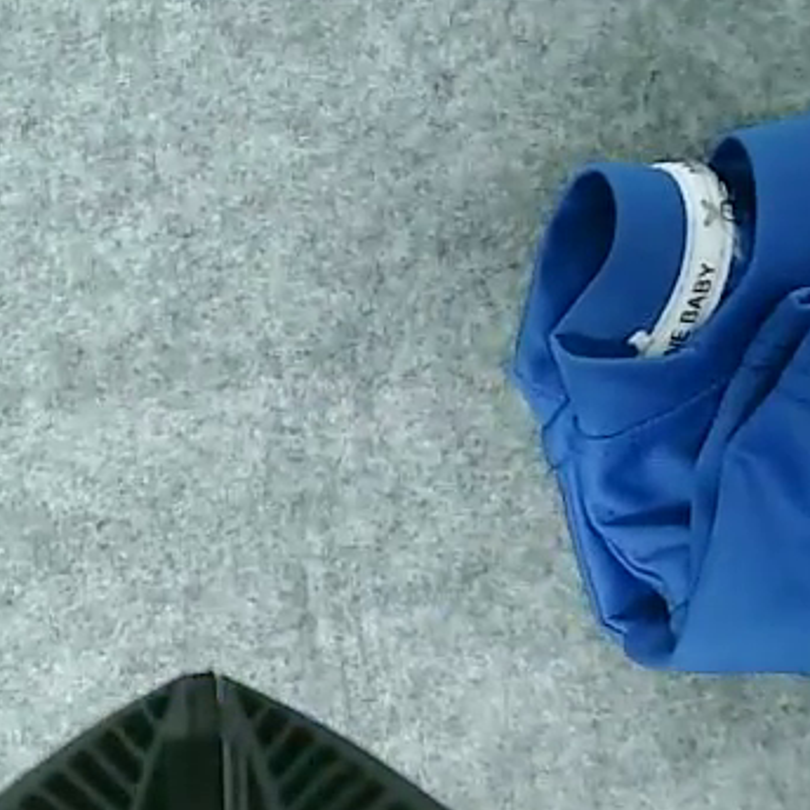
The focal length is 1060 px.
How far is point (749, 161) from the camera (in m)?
0.224
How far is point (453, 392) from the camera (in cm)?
25.3
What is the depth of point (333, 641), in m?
0.263
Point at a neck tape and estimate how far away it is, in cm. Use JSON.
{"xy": [695, 250], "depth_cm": 22.7}
